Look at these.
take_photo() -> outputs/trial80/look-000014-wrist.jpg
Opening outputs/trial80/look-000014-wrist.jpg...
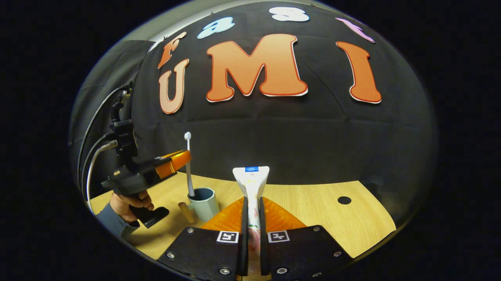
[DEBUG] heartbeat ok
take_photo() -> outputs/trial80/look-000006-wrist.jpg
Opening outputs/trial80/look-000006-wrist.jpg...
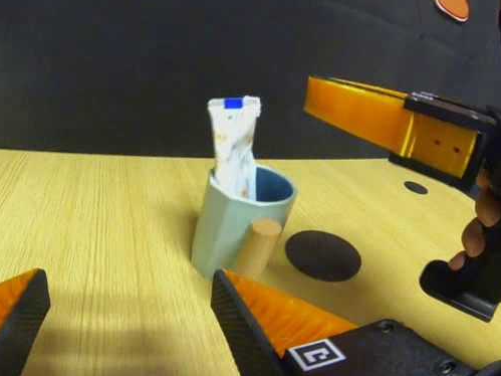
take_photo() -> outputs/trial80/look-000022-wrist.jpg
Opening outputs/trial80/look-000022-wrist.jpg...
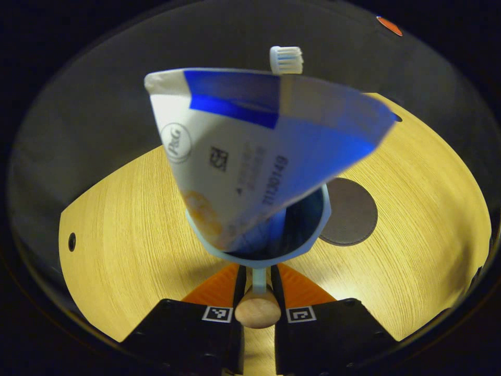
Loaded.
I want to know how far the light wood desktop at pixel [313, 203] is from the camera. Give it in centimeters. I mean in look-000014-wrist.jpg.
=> 32 cm
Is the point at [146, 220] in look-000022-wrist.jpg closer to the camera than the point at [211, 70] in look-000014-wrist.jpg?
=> Yes
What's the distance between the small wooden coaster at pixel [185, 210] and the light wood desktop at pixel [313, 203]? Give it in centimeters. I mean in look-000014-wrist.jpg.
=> 37 cm
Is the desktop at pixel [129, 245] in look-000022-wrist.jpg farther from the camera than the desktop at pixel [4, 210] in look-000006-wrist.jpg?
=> No
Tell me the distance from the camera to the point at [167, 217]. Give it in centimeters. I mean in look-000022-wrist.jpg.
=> 21 cm
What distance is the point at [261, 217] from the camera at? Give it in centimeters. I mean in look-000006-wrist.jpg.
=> 27 cm
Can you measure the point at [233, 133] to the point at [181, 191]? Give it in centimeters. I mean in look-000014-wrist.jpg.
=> 34 cm
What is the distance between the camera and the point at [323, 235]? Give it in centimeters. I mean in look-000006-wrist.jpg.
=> 42 cm
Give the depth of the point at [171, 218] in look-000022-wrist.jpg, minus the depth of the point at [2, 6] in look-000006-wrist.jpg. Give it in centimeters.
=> -6 cm
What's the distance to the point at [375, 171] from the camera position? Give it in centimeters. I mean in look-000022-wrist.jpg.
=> 21 cm
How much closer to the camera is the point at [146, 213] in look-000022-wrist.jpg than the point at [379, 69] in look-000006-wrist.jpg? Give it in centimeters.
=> 33 cm
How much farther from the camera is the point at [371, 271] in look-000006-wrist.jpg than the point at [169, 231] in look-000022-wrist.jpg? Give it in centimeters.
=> 18 cm
